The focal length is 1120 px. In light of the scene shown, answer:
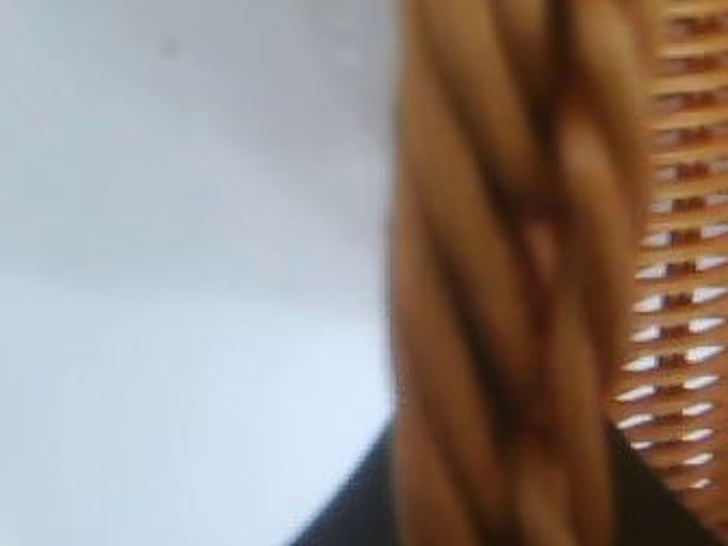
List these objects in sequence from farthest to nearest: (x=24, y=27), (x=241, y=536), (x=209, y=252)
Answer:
(x=241, y=536), (x=209, y=252), (x=24, y=27)

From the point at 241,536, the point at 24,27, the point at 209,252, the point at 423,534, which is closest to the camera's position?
the point at 423,534

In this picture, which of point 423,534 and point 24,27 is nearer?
point 423,534

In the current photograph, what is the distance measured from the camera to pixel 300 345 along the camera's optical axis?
0.721ft

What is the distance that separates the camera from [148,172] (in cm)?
20.0

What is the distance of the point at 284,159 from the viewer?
0.670ft

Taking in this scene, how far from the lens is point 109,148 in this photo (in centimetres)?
19.7

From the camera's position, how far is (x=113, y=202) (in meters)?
0.201

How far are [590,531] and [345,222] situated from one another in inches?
5.09

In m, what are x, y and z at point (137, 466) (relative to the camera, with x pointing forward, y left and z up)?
(0.223, 0.042, -0.037)

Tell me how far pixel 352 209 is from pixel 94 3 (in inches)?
2.23

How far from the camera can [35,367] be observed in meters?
0.210

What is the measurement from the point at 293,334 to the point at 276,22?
2.36 inches

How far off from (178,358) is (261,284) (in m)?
0.020

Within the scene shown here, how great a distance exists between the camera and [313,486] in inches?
9.17

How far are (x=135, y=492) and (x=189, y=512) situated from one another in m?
0.012

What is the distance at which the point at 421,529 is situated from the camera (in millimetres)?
90

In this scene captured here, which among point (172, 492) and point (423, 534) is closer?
point (423, 534)

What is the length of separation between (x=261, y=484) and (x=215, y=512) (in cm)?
1.0

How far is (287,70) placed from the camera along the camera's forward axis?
198 millimetres

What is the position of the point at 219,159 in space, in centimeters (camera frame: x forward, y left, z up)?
(20.2, 2.5, 2.0)

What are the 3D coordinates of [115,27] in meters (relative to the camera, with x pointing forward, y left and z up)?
(0.190, 0.040, 0.040)

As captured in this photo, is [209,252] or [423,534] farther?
[209,252]
